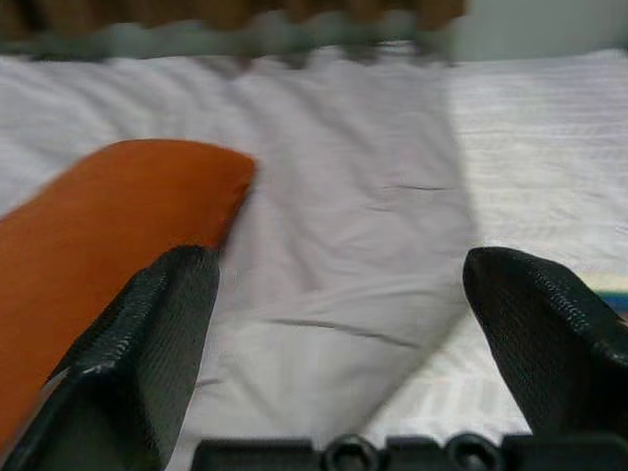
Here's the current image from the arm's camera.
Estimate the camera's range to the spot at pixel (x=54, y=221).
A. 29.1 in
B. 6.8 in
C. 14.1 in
C
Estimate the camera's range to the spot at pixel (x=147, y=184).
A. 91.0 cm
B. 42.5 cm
B
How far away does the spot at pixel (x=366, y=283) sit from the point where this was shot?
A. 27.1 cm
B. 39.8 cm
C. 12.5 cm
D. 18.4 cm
B
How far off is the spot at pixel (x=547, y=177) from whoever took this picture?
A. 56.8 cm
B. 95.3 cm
A
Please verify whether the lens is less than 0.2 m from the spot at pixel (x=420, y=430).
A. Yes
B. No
B
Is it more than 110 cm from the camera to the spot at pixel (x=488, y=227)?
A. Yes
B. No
B
